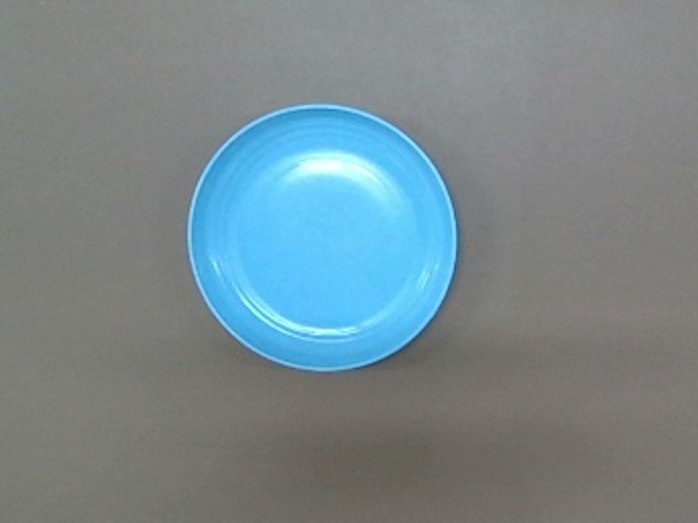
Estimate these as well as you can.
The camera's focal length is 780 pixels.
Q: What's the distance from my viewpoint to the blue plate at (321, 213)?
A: 593 millimeters
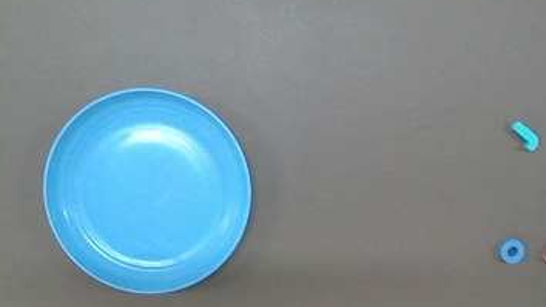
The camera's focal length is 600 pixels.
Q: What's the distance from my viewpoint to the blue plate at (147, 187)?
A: 590 millimeters
